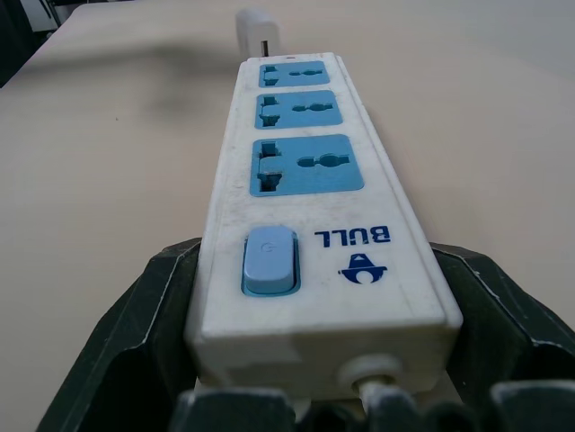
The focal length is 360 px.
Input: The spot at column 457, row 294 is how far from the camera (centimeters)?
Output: 7.1 cm
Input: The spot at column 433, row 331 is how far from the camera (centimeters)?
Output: 6.5 cm
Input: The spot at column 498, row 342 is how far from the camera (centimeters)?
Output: 6.0 cm
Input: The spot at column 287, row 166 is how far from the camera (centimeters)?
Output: 10.7 cm
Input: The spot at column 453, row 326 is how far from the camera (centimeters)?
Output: 6.5 cm
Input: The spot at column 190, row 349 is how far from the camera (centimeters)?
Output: 6.6 cm
